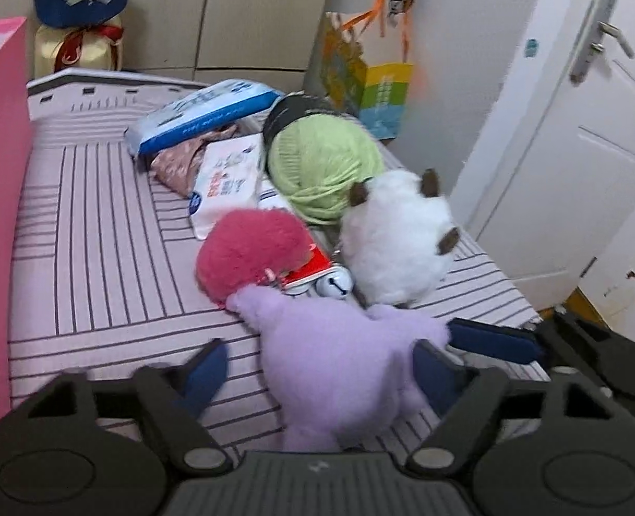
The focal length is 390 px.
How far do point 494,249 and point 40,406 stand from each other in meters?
0.964

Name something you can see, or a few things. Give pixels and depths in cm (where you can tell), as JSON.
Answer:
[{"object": "green yarn ball", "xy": [323, 168], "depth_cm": 25.2}, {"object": "small bell", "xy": [333, 288]}, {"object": "white door", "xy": [599, 116], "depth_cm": 67.8}, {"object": "striped bed", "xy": [104, 246], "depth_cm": 21.6}, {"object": "gift bag", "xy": [364, 84], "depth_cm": 68.2}, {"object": "lilac plush toy", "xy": [333, 350], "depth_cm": 15.7}]

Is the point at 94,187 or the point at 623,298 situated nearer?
the point at 94,187

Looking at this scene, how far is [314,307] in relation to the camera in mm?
174

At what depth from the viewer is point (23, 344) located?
0.500 feet

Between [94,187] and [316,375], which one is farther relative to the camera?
[94,187]

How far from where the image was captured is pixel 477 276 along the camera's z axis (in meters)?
0.300

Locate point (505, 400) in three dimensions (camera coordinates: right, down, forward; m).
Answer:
(0.047, 0.036, 0.086)

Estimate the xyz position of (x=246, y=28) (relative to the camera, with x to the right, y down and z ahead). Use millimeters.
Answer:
(-190, -614, 903)

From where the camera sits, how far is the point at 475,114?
62.1 centimetres

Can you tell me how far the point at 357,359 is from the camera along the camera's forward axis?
157mm

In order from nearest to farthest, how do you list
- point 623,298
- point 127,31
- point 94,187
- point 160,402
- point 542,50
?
point 160,402 < point 94,187 < point 542,50 < point 127,31 < point 623,298

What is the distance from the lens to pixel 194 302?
207 mm

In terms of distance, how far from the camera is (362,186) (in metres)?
0.229

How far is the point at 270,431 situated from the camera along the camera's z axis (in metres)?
0.164

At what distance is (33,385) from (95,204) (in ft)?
0.463

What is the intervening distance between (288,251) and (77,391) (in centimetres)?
14.7

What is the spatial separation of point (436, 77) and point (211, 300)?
67.1 cm
